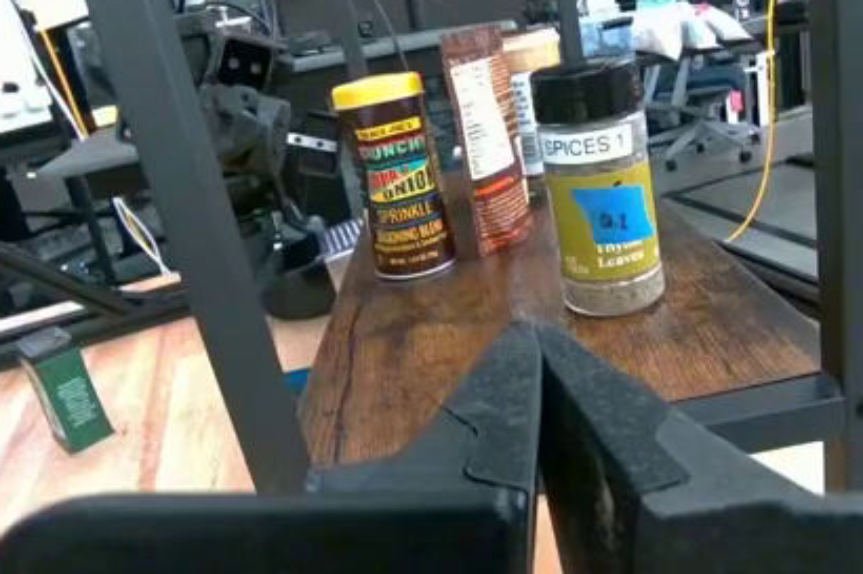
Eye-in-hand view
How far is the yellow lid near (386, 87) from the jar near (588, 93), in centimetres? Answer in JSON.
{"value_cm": 13.2}
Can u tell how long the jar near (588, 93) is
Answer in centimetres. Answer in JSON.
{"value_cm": 9.8}
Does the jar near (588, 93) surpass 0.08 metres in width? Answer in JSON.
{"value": false}
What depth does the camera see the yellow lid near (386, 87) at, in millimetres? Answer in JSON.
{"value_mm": 346}
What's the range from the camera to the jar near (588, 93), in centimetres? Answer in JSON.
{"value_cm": 24.9}
